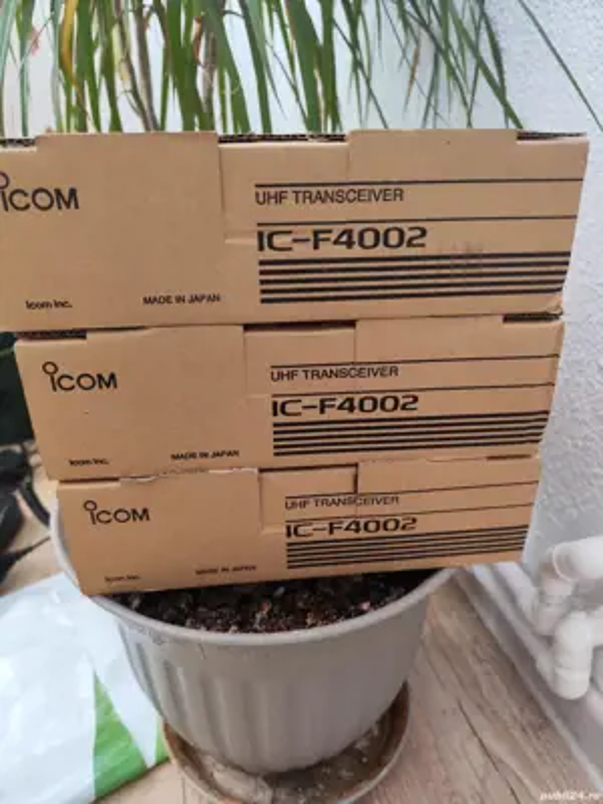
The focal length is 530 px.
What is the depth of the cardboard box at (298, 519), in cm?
36.4
